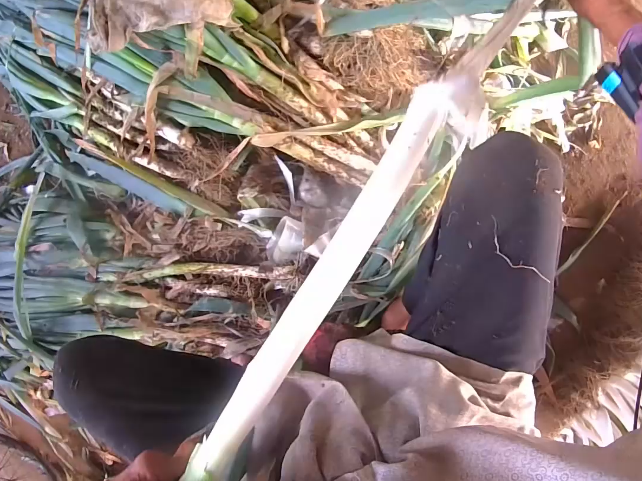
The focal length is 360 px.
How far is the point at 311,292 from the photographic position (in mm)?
233

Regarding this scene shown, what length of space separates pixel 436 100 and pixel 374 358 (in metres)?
0.28

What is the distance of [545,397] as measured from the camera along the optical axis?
0.67 metres

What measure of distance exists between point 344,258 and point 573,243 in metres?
0.71

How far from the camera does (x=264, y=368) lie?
231 millimetres

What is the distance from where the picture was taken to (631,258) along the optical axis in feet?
2.12

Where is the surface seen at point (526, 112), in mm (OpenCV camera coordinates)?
(377, -237, 567)

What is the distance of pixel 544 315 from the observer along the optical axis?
35.3cm

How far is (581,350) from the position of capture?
2.138ft

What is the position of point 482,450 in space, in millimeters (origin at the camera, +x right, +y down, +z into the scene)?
(112, 157, 215)

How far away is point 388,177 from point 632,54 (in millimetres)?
261

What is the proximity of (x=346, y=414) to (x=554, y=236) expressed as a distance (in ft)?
0.99

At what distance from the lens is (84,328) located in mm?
648

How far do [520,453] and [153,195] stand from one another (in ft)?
2.37

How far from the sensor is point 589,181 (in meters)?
0.69

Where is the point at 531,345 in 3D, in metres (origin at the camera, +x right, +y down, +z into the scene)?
(0.237, 0.125, 0.354)

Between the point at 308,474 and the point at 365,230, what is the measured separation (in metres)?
0.25

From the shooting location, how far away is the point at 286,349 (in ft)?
0.76
